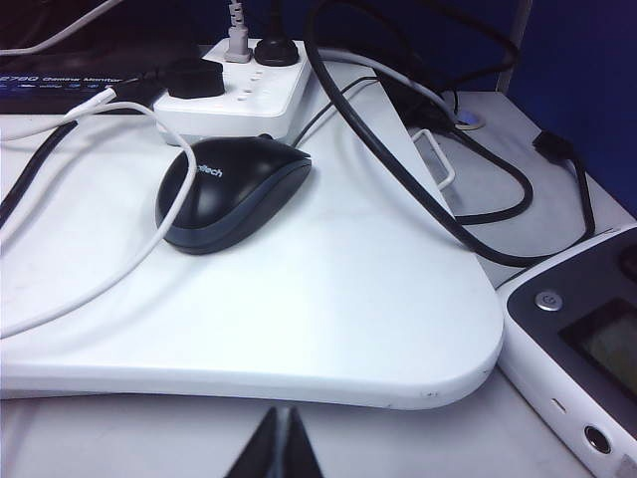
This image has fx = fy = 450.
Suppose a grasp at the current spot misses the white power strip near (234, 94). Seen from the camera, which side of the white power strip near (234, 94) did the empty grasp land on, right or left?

right

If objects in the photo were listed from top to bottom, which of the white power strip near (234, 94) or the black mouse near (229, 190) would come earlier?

the white power strip

